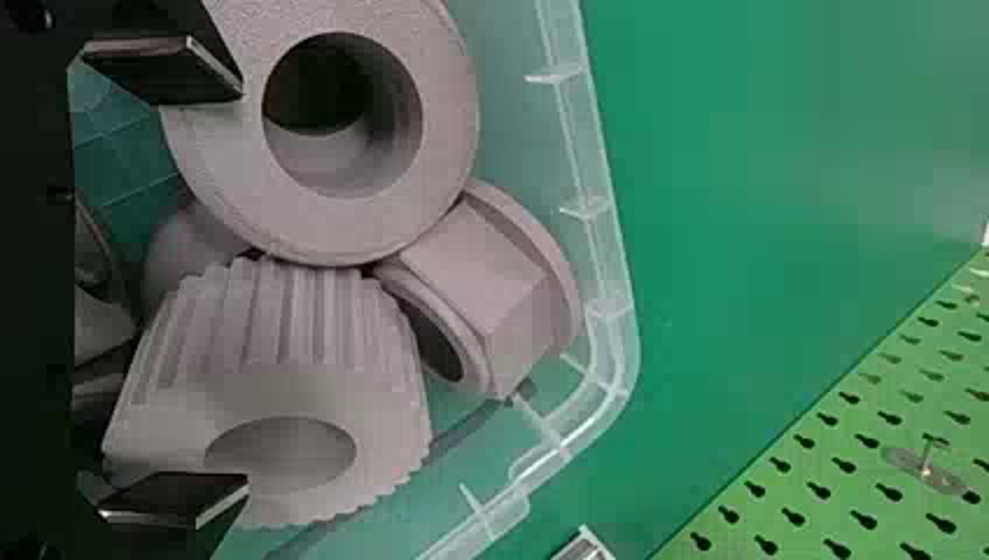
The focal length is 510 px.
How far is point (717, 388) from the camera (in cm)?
54.9
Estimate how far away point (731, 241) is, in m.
0.472
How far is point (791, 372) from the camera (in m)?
0.628
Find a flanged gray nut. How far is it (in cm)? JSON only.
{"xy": [479, 281], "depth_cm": 18.7}
